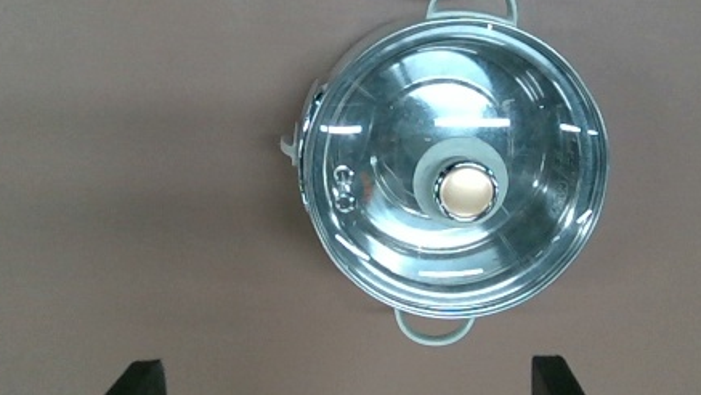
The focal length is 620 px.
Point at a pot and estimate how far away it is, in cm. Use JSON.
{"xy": [448, 146], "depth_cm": 45.5}
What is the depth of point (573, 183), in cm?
52.0
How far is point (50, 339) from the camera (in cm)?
63.8
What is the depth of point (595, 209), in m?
0.499
